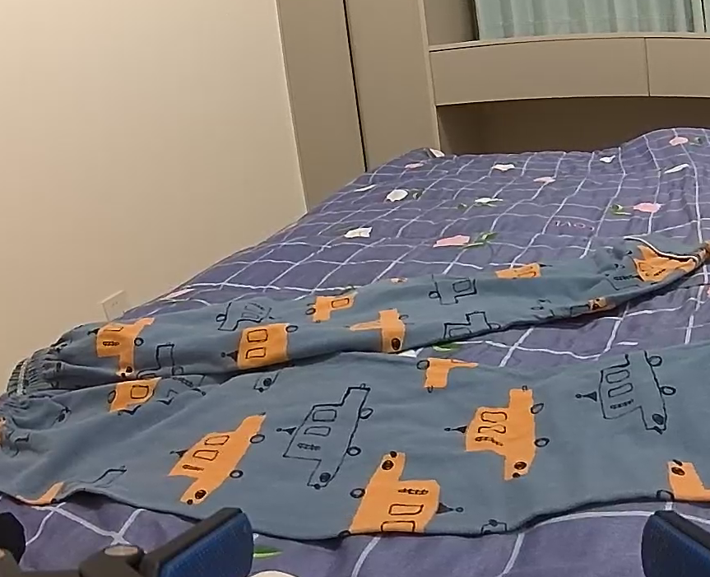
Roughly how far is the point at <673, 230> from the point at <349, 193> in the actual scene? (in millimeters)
696 mm.
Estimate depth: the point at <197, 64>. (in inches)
70.6 in.
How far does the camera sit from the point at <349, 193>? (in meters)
1.224 m.
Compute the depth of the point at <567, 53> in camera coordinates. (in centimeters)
173.5 cm.
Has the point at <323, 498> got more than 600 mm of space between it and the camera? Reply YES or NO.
NO.
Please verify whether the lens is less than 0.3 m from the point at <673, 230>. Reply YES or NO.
NO.
